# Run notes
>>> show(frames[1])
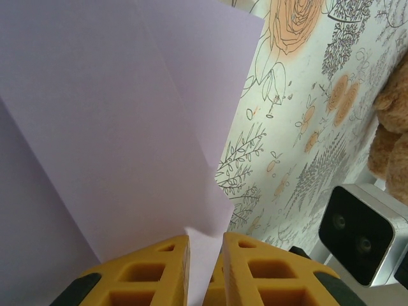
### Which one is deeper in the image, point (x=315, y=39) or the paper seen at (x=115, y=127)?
Point (x=315, y=39)

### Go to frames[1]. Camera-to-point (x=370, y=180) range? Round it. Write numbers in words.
Twenty-five inches

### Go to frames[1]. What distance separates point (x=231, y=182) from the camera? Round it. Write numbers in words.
Five inches

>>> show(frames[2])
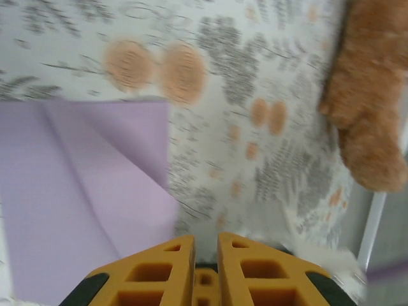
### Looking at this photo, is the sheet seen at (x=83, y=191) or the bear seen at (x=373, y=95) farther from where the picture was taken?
The bear

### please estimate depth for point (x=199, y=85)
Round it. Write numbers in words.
Seven inches

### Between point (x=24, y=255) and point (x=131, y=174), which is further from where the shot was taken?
Point (x=131, y=174)

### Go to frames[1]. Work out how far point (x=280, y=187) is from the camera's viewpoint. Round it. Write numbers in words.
Seven inches

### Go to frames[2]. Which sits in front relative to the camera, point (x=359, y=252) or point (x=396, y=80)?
Point (x=396, y=80)

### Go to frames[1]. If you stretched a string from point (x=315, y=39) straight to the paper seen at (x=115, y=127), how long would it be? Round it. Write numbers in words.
Four inches

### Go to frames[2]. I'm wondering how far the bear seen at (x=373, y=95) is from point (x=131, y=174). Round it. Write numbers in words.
Twelve inches

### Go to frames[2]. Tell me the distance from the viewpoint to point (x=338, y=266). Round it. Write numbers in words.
Five inches

